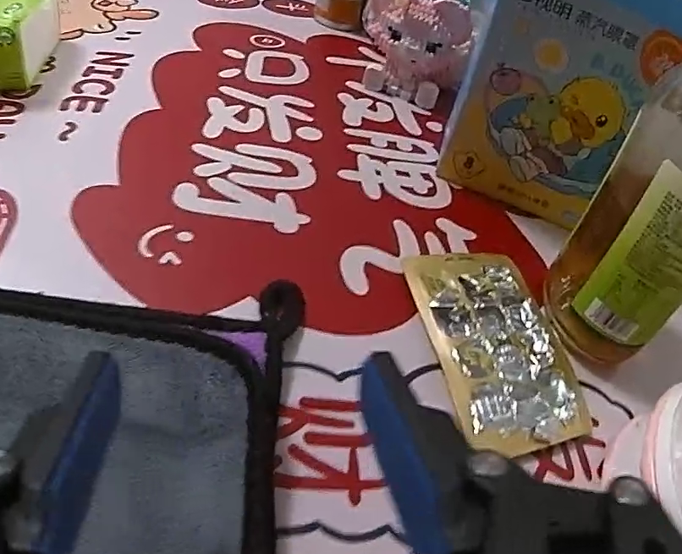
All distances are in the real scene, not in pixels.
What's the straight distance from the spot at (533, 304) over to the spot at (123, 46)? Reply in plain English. roughly 0.364 m
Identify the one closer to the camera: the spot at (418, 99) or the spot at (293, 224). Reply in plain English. The spot at (293, 224) is in front.
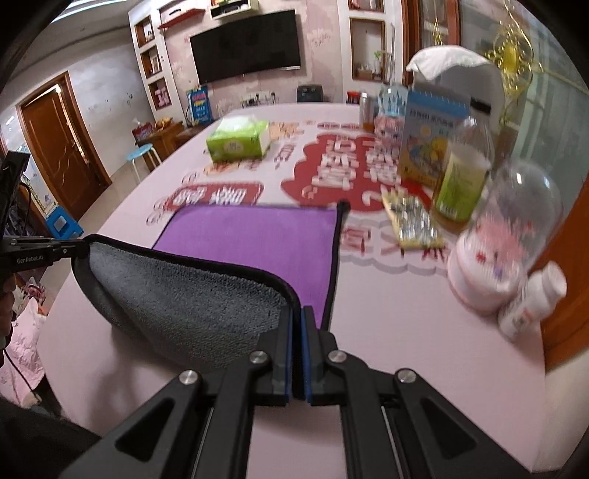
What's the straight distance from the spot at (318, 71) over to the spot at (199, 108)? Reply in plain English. roughly 1.342 m
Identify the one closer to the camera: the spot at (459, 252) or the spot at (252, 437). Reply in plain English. The spot at (252, 437) is in front.
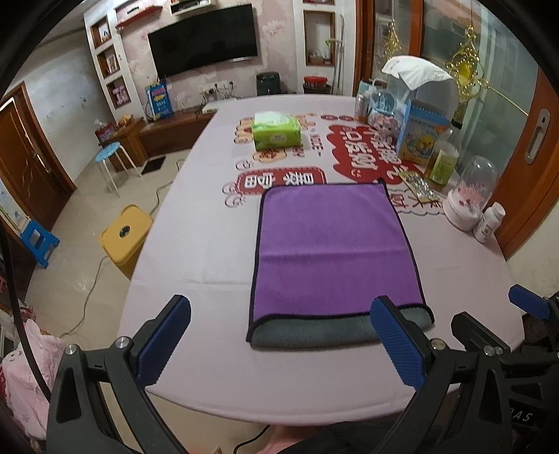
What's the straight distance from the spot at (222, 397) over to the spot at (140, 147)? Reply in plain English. roughly 2.591 m
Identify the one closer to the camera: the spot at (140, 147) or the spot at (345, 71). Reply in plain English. The spot at (345, 71) is in front.
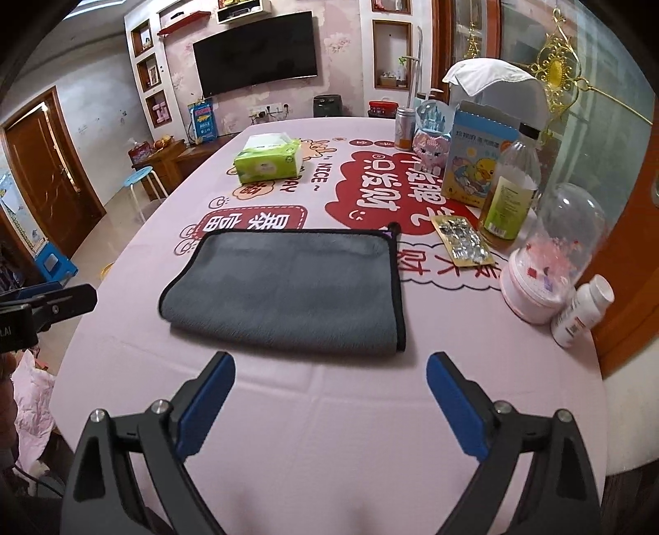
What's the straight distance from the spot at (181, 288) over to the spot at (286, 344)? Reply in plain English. roughly 0.167 m
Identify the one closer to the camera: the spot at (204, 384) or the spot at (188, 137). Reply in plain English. The spot at (204, 384) is in front.
